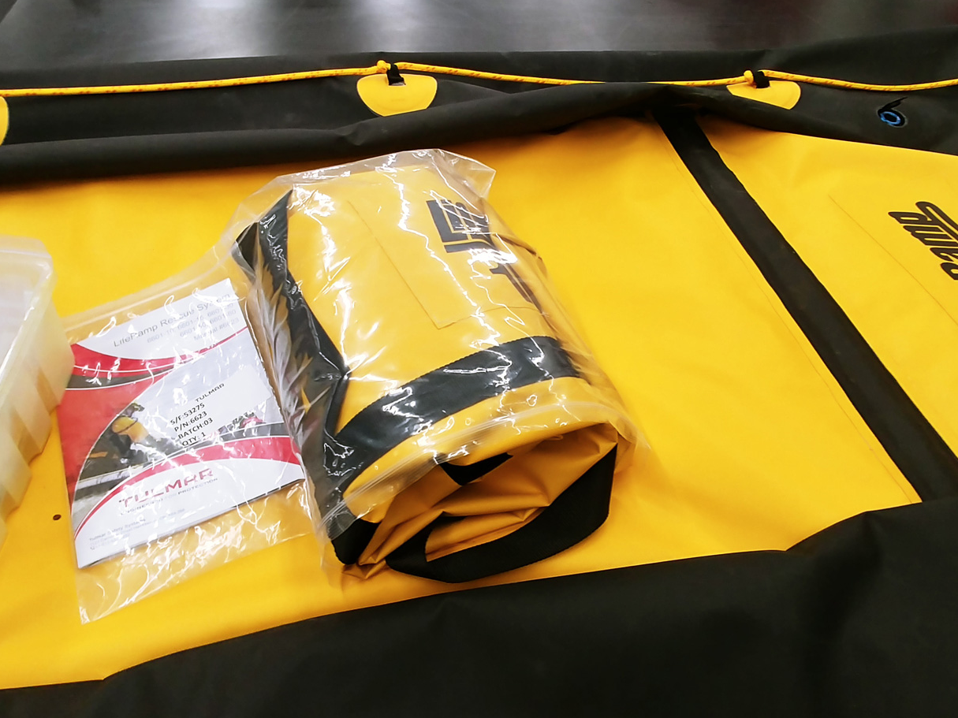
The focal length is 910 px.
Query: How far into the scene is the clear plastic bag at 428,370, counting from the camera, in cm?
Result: about 79.8 cm
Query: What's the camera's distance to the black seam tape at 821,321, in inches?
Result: about 41.0 in
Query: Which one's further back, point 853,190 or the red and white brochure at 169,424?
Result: point 853,190
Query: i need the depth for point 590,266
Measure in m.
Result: about 1.093 m
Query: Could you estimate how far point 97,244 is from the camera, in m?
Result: about 1.102 m
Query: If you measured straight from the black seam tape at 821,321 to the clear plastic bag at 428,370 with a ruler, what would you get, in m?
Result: about 0.496 m
